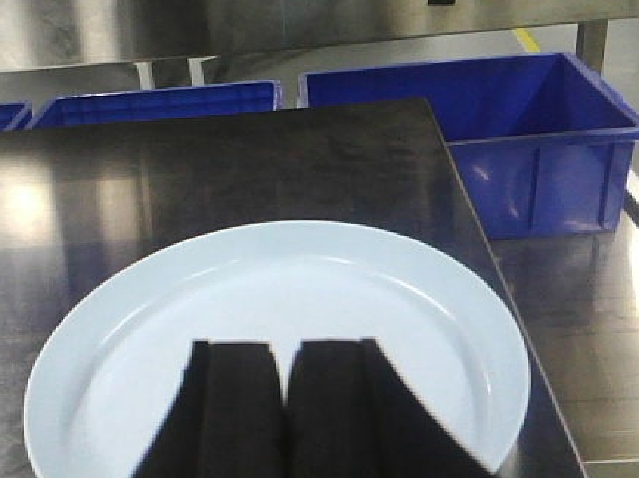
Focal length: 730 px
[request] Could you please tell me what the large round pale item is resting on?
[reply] It is resting on a dark, flat surface.
[request] How far does the side crate seen at (515,143) lie from the point of view of this shot? Reply in plain English.
[reply] In camera coordinates, the side crate seen at (515,143) has a depth of 41 inches.
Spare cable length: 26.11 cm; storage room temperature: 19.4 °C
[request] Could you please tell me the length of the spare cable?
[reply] 26.11 cm
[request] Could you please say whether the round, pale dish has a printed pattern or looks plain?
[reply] It looks plain
[request] i need the depth for the spot at (173,320)
Reply in plain English.
[reply] Looking through the camera, the spot at (173,320) is about 13 inches away.
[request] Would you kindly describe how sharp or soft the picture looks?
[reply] Slightly soft and low-resolution
